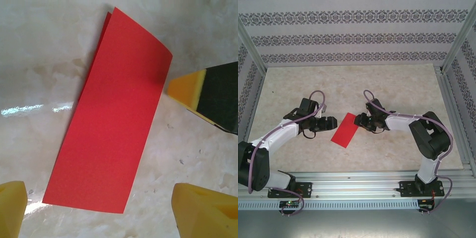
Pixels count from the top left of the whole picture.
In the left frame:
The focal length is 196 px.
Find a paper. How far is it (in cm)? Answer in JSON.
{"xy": [113, 119], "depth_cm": 20.4}
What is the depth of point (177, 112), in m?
0.26
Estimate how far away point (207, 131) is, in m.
0.29
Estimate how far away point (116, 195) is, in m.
0.21
